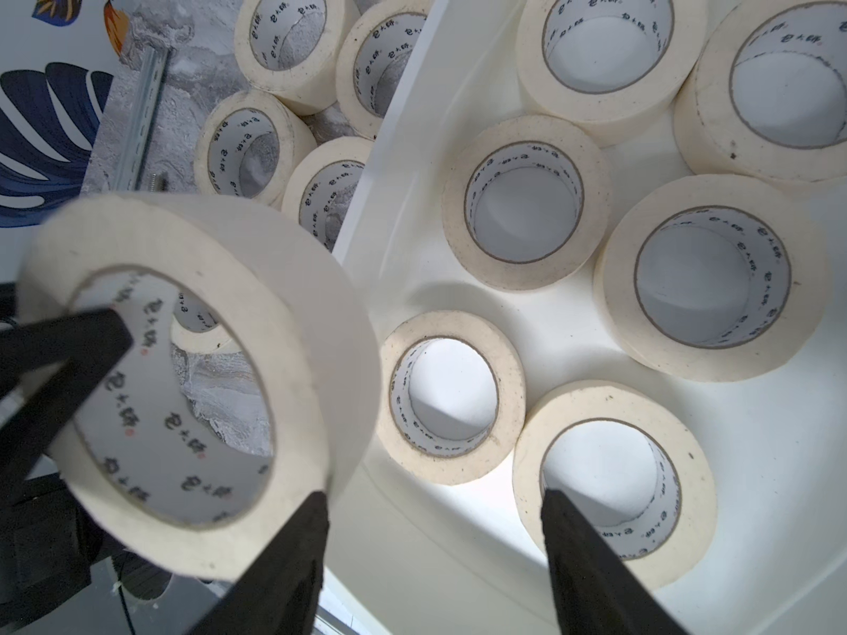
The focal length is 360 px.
How far is the roll at (449, 461) from where the fingertips are? Report lengths in centimeters.
Answer: The separation between the fingertips and the roll at (449, 461) measures 16.4 centimeters.
Can you tell me the distance from the gripper's fingers to the shallow off-white plastic storage box at (830, 440)? Report lengths in centimeters.
Answer: Distance from the fingertips to the shallow off-white plastic storage box at (830, 440): 27.6 centimeters.
